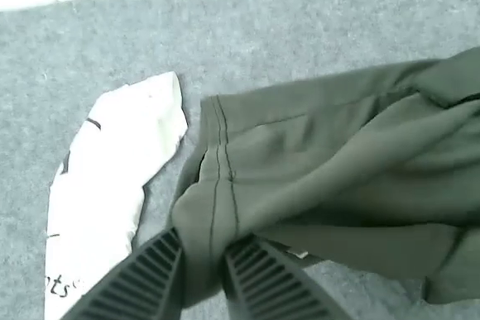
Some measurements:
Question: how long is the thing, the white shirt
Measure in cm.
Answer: 23.8 centimetres

